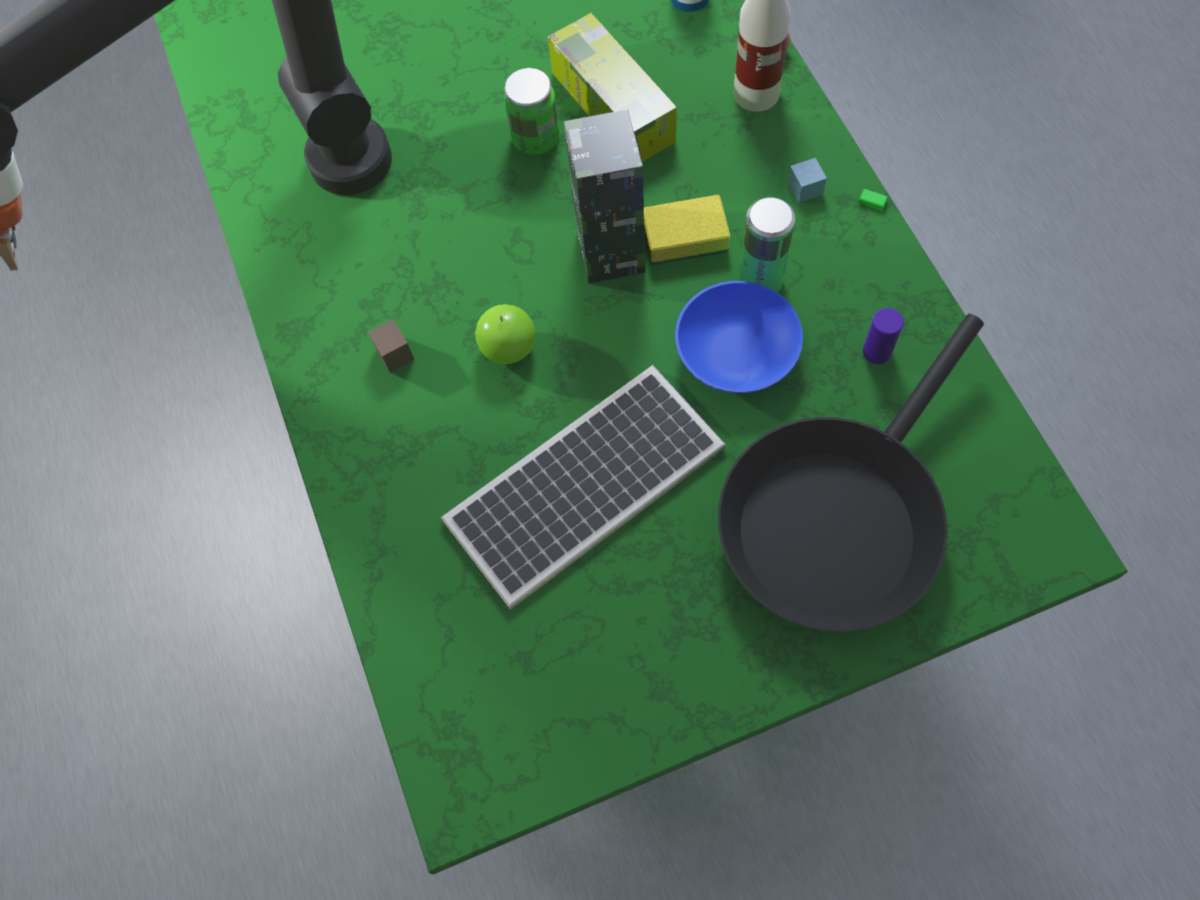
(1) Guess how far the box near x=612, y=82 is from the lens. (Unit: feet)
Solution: 4.5
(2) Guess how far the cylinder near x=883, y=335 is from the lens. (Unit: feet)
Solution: 4.0
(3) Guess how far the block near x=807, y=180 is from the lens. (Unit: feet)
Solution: 4.4
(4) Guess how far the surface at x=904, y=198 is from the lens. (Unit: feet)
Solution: 6.9
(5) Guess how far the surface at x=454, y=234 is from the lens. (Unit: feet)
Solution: 4.6
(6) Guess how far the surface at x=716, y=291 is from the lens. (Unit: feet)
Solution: 4.3
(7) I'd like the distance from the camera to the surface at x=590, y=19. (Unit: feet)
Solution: 4.7
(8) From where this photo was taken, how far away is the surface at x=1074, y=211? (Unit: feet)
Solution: 6.8
